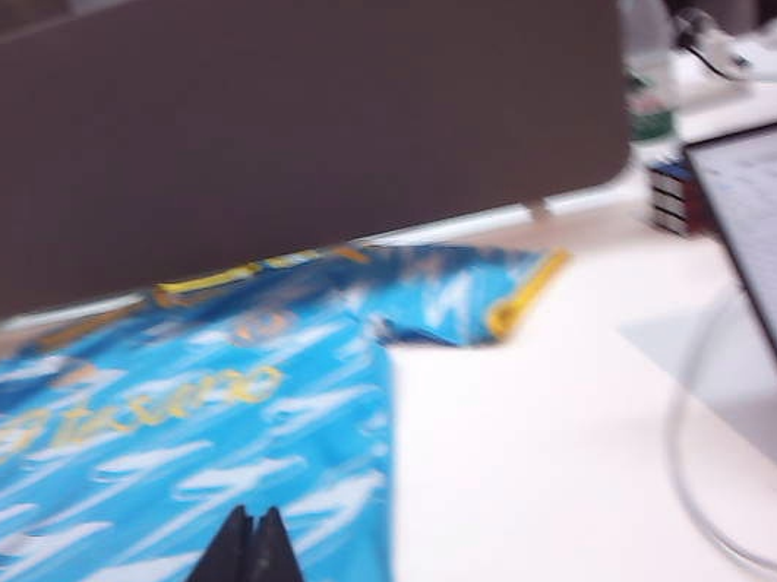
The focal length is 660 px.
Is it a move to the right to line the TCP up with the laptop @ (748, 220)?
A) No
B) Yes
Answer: B)
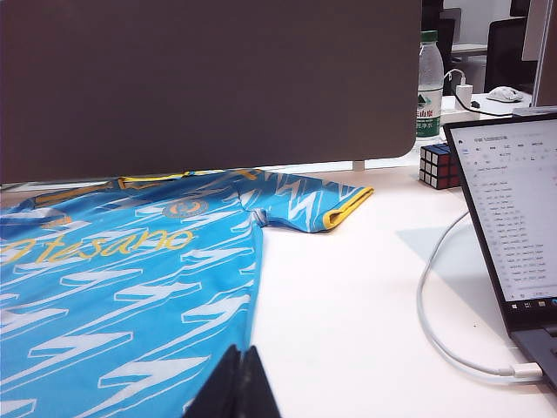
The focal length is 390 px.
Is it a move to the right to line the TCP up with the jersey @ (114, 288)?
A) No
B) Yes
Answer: A)
